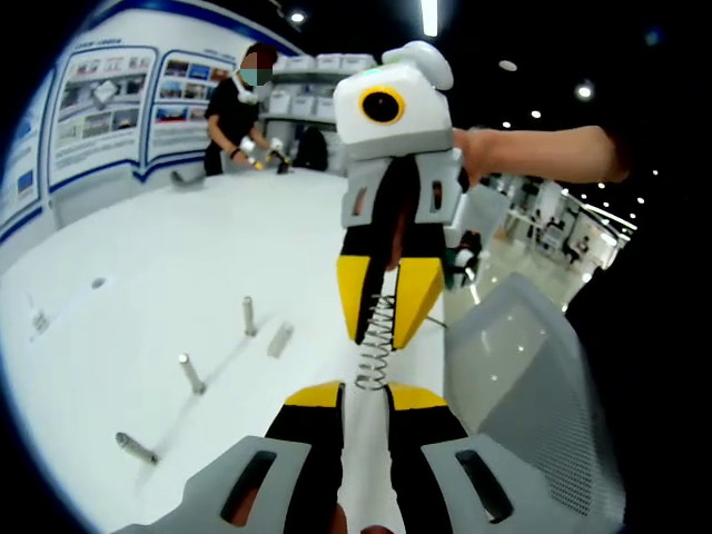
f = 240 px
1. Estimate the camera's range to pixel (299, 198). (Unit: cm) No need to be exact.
89 centimeters
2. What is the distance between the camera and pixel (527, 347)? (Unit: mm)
236 millimeters
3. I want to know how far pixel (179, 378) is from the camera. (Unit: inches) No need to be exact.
7 inches
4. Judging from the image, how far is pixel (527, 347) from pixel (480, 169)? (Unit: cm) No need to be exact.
22 centimeters
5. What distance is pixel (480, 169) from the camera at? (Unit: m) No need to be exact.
0.20 meters
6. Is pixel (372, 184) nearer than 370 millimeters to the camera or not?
yes
